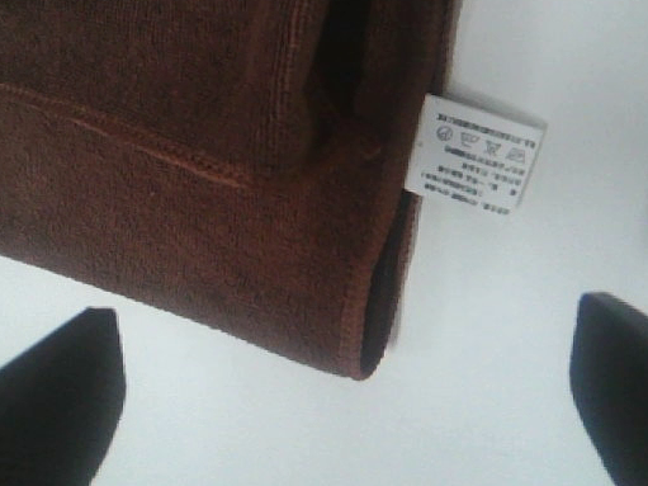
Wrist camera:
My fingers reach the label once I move 3.4 centimetres to the right, 2.2 centimetres up and 4.7 centimetres forward.
